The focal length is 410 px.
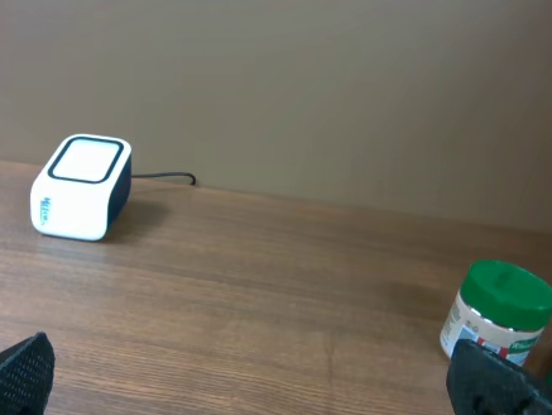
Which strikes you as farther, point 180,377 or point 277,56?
point 277,56

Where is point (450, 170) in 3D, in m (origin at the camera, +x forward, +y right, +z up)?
(0.609, 0.252, 0.054)

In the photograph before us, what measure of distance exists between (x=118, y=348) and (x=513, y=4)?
23.15 inches

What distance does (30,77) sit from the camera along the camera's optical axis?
1.863 feet

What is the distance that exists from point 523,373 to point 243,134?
54.5 cm

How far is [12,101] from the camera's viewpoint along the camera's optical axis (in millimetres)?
583

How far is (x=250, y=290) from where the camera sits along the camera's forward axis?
42.2 cm

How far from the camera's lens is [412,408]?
0.322m

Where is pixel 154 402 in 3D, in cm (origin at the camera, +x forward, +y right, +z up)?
(29.0, -8.8, -14.1)

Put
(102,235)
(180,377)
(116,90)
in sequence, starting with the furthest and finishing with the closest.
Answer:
(116,90) → (102,235) → (180,377)

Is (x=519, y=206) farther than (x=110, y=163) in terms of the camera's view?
Yes

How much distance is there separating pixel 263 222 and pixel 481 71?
34.8 centimetres

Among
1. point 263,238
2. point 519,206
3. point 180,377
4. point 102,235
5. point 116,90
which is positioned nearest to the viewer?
point 180,377

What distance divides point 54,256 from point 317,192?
0.373 metres

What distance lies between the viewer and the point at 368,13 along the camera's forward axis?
52.3cm

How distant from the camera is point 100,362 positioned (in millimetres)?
313

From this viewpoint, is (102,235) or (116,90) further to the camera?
(116,90)

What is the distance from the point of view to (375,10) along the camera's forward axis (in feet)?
1.711

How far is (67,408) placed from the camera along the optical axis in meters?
0.275

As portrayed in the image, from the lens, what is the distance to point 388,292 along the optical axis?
0.453 metres

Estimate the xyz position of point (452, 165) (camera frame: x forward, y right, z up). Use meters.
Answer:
(0.606, 0.254, 0.061)

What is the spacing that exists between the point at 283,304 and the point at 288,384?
0.095 meters

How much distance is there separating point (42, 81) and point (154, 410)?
0.501m
